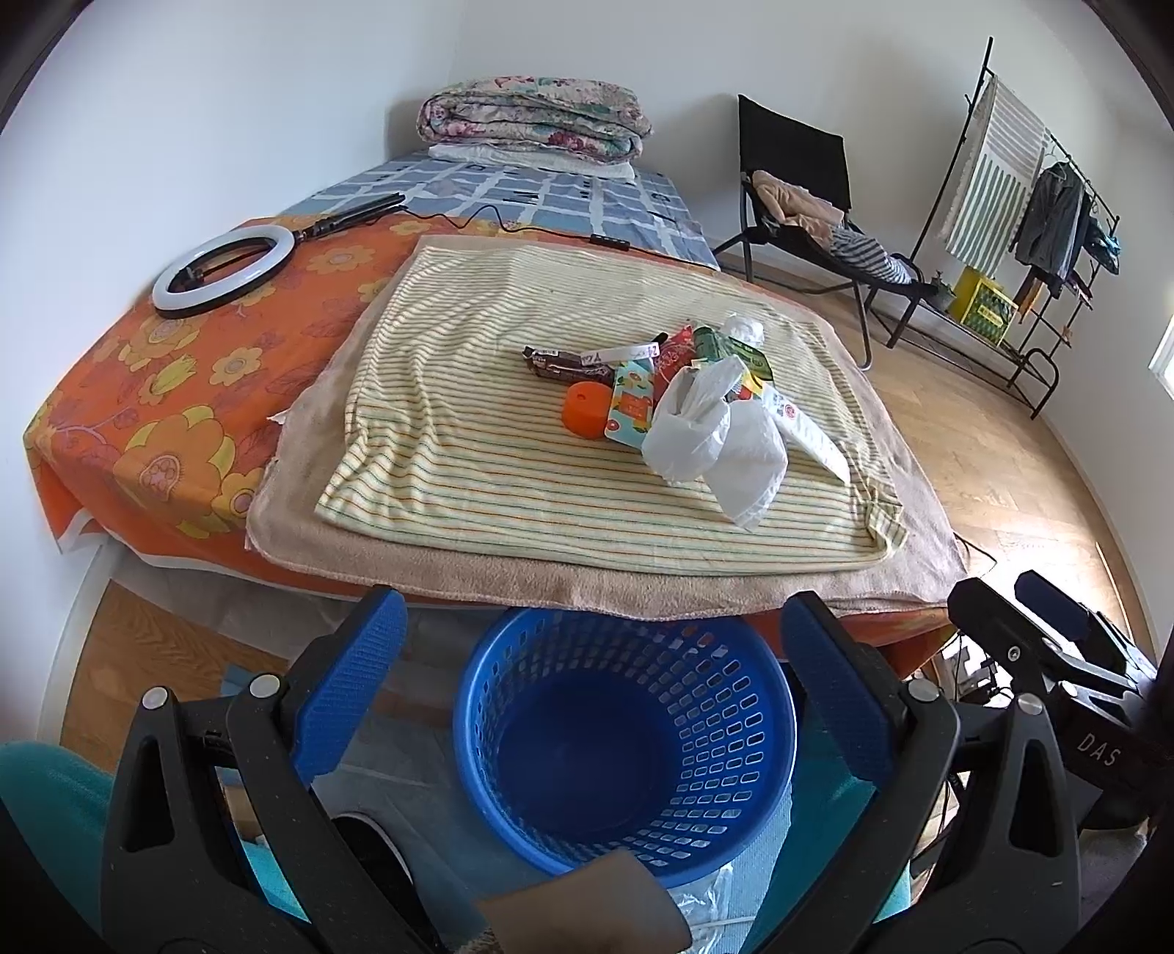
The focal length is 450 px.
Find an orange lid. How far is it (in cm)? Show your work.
Pixel: (588, 398)
Opposite edges: (564, 403), (607, 413)
Span in the image = sqrt((607 - 564)**2 + (413 - 403)**2) = 44 px
Actual span ~ 3.4 cm
Depth = focal length * actual span / span in the image = 450 * 3.4 / 44 = 34.8 cm
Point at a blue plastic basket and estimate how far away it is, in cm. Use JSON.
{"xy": [601, 733], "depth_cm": 45.3}
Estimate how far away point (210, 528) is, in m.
0.26
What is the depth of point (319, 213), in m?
0.71
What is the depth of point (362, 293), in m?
0.46
